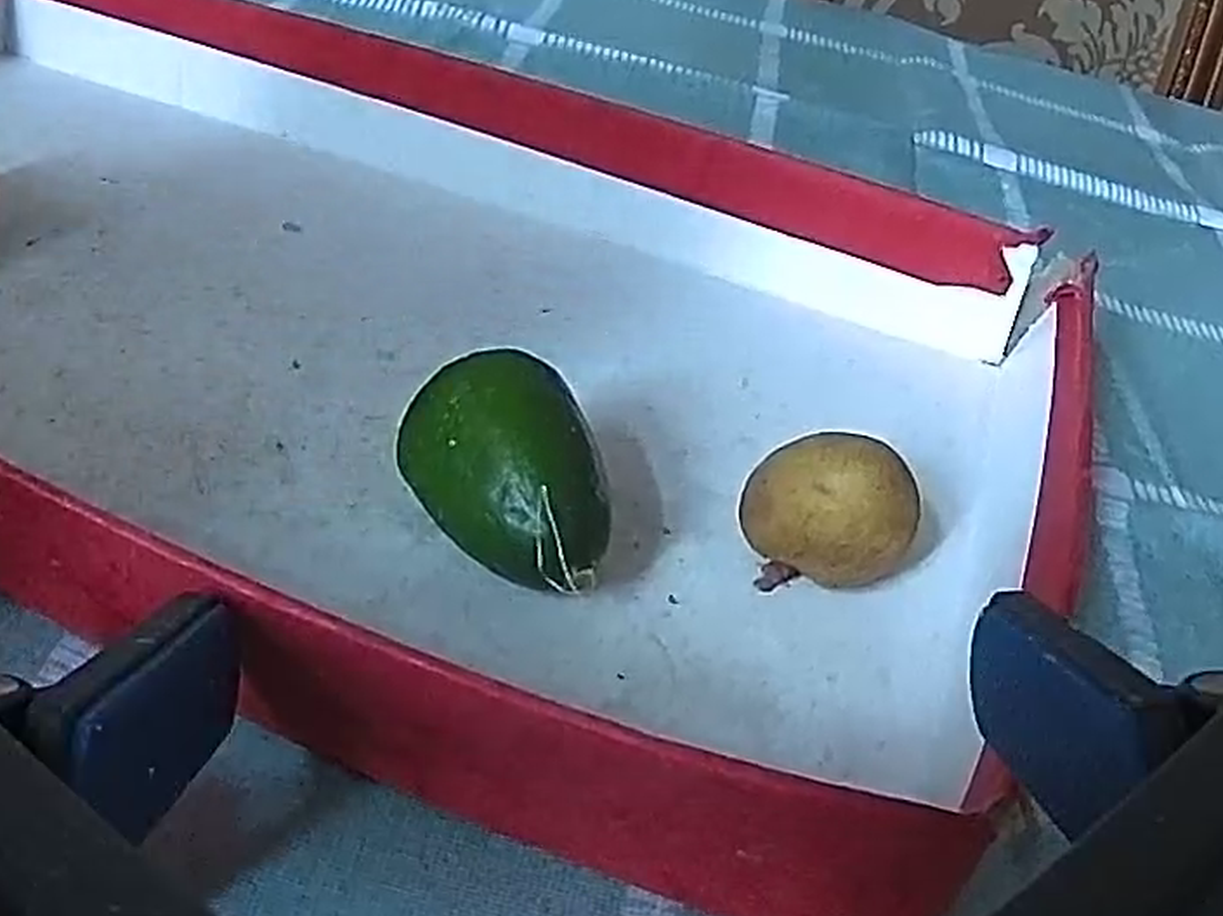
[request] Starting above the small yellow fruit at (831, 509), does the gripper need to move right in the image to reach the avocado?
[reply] No.
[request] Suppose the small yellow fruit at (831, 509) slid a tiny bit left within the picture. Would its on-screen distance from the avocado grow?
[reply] No.
